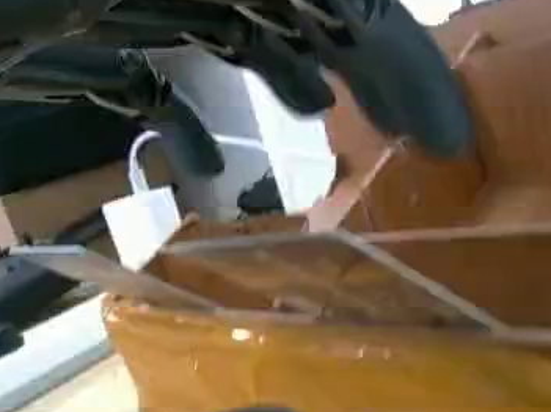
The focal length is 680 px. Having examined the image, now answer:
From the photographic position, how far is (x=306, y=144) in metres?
0.556

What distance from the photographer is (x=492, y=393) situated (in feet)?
0.470

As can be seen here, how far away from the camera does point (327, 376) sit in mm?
179

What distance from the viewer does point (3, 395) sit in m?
0.403

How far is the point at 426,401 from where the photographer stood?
0.158 meters

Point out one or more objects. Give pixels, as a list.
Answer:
- card [275, 273]

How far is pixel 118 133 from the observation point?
2.499 feet

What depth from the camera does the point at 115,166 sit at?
76.2 cm

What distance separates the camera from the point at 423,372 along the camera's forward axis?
156 millimetres

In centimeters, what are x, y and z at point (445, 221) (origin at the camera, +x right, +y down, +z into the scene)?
(6.6, 0.6, 26.1)

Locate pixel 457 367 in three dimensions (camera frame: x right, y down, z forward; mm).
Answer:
(40, 36, 146)
